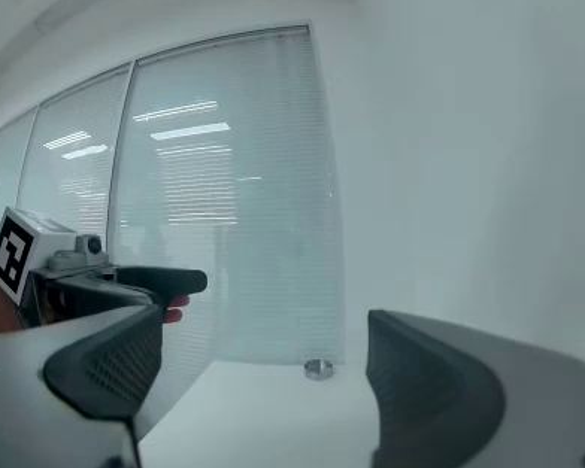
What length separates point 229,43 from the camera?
3.164 ft

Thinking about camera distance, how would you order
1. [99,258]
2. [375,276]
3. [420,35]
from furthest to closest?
[375,276] → [420,35] → [99,258]

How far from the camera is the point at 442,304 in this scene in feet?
1.985

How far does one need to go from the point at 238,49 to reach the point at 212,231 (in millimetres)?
1002

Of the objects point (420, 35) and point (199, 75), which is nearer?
point (420, 35)

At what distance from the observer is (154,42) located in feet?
3.186

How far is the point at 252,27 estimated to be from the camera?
92.8 centimetres

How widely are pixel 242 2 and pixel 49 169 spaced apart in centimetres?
173.8

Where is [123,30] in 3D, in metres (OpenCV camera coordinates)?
(-1.287, -1.569, 1.011)

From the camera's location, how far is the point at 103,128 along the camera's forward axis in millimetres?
955

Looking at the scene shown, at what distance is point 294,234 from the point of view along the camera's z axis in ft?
2.918

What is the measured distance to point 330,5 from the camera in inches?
36.64

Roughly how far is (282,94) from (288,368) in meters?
1.201

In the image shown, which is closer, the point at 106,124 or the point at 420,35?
the point at 420,35

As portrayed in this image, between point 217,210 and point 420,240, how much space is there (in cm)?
77.5

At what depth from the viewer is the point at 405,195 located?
826mm

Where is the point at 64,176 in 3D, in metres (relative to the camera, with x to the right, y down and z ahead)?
(-1.404, -0.313, 0.948)

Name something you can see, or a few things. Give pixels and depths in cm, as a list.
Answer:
- small round fitting (320, 368): 84.9 cm
